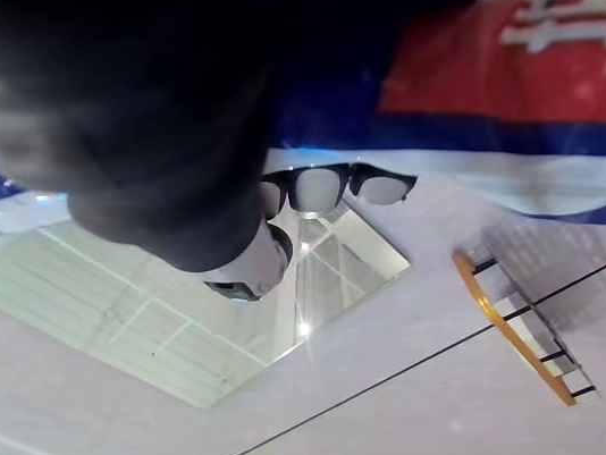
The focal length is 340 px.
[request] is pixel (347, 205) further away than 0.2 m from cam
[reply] Yes.
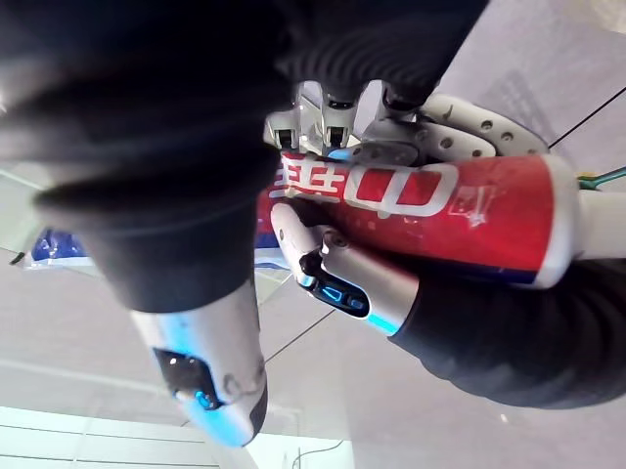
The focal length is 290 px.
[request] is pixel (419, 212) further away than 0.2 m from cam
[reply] No.
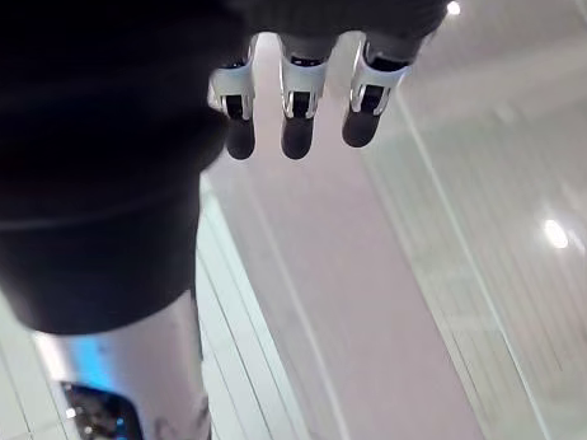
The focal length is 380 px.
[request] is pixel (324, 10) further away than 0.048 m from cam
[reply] Yes.
